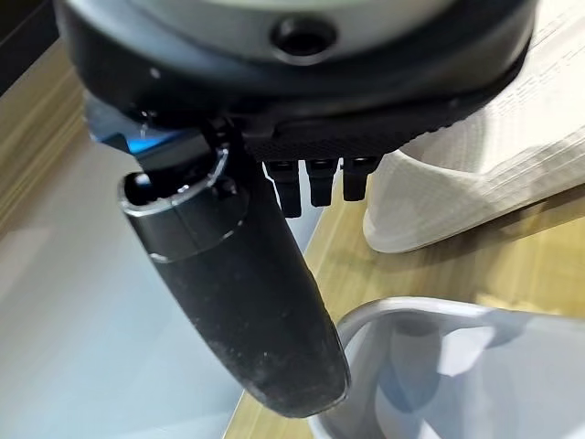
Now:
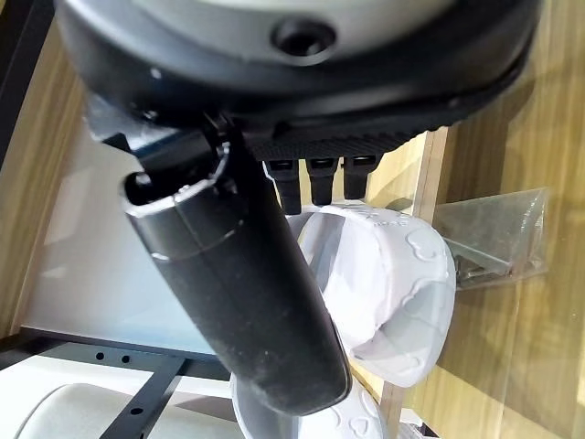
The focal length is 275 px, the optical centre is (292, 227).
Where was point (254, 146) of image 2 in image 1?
on the gripper
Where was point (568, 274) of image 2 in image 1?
out of view
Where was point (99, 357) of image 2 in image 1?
out of view
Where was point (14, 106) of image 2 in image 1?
out of view
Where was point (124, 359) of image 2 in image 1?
out of view
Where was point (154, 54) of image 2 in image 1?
on the gripper
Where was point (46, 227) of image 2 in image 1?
out of view
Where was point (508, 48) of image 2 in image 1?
on the gripper
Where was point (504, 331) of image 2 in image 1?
out of view
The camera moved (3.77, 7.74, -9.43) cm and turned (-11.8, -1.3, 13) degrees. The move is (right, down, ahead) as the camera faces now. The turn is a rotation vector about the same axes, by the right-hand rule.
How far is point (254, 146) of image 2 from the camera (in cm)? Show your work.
Match in image 1: it moves with the camera, so can't triangulate
Depth ≈ 6.2 cm
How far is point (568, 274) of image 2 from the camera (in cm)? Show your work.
Match in image 1: out of view, so can't triangulate
Depth ≈ 24.4 cm
